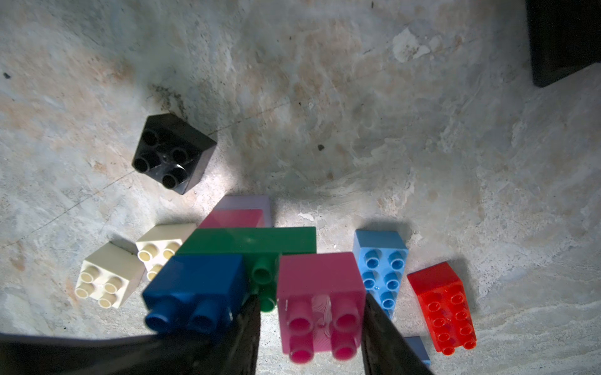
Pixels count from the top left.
Of the green oblong brick at pixel x=250, y=239 and the black brick at pixel x=174, y=153, which is closer to the fingertips on the gripper?
=> The green oblong brick
Thinking about the black brick at pixel x=174, y=153, would the pink square brick at pixel x=320, y=285 need to go farther away from the camera or closer to the camera to end up in the same spot?
=> Farther
Taking the dark blue brick at pixel x=195, y=282 as the fixed target, in which direction, right or left, must the pink square brick at pixel x=320, y=285 travel within the frame?
=> Left
So the gripper's too close to the dark blue brick at pixel x=195, y=282 — which way should it move in the image, up or down?
=> Down
To get the black brick at pixel x=174, y=153 to the pink square brick at pixel x=320, y=285, which way does it have to go in the frame: down or up?
=> Down
